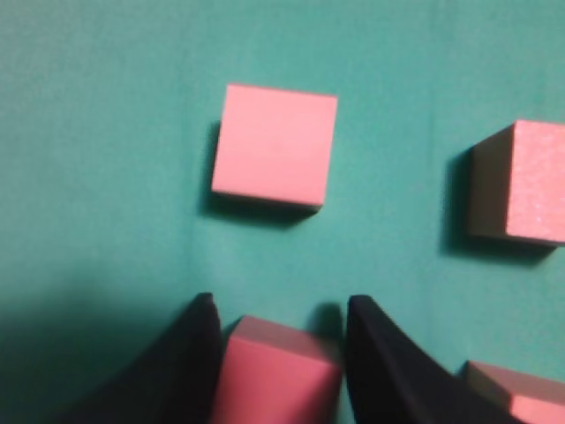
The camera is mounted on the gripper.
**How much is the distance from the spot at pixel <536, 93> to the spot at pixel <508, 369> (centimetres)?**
approx 9.0 centimetres

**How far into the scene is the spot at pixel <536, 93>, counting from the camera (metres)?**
That's 0.145 metres.

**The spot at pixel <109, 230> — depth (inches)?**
I'd say 5.9 inches.

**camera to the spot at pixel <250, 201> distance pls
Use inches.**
I'd say 5.4 inches.

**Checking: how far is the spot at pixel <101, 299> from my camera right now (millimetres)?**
The camera is 146 millimetres from the spot at pixel <101, 299>.

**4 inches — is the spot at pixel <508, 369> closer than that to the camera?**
no

